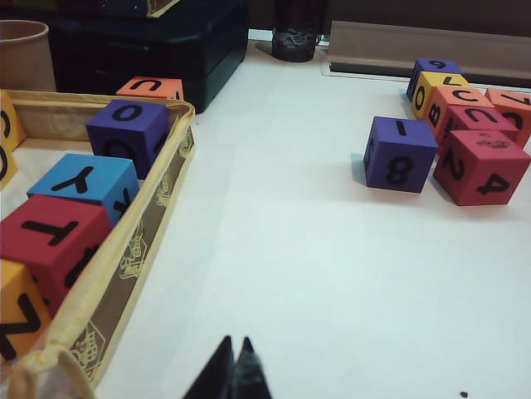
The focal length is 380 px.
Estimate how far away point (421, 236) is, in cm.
30.7
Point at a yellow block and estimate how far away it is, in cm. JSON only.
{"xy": [428, 79], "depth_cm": 45.6}
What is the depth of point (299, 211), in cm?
32.3
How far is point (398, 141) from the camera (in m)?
0.328
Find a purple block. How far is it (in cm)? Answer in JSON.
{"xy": [401, 151], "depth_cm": 33.1}
